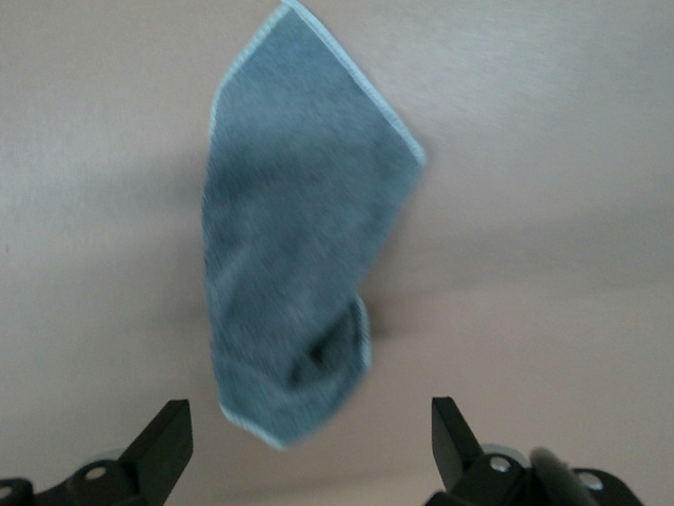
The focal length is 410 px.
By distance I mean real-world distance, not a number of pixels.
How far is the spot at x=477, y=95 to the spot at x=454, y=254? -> 9.1 cm
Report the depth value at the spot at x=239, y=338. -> 24.7 cm
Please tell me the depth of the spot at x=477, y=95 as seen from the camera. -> 21.9 cm
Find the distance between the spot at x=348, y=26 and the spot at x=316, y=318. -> 16.1 cm
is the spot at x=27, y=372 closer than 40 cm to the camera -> Yes
